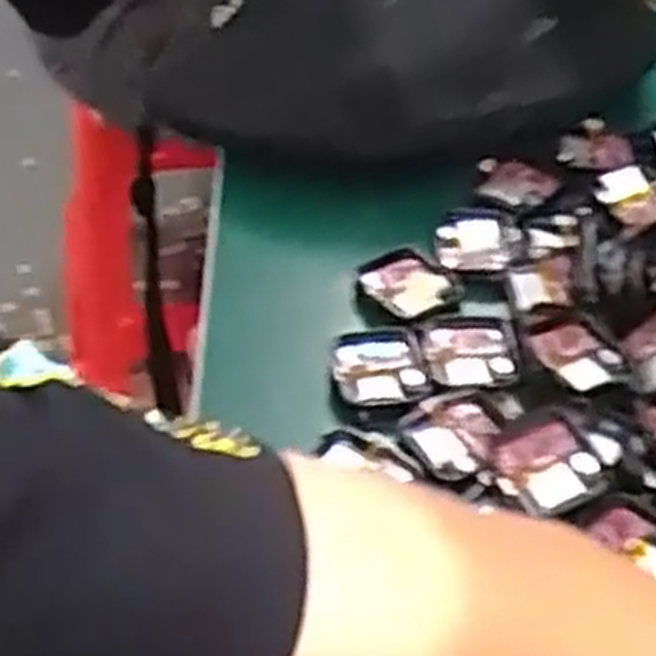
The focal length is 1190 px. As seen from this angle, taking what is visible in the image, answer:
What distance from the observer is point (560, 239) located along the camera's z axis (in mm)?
551

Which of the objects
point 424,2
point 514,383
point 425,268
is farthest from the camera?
point 424,2

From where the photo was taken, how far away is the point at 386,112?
57.0 centimetres

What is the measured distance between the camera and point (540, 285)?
529 mm

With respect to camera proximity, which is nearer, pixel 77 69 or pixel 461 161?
pixel 461 161

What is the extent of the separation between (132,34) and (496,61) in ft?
1.935

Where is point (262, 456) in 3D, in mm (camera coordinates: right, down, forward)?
(-15, 30, 273)

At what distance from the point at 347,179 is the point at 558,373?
0.546ft

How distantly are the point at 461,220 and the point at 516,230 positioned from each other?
0.090ft

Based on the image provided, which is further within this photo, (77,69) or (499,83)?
(77,69)

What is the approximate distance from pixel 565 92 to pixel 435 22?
7.4 centimetres

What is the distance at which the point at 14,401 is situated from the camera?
243mm

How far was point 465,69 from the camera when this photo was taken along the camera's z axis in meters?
0.564

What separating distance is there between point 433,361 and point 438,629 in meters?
0.246

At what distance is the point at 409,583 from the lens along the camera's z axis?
0.271 meters

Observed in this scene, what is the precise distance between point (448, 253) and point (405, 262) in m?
0.022

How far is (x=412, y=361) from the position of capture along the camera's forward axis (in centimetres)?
50.5

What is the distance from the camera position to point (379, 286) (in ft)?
1.766

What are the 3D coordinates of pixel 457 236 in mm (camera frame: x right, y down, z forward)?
(61, -43, 563)

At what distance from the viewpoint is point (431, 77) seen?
560 millimetres

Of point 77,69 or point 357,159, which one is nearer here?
point 357,159

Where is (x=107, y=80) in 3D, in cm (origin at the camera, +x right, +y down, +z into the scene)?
(-21.8, -24.5, 117.8)

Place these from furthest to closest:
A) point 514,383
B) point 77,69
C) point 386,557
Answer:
point 77,69 > point 514,383 > point 386,557
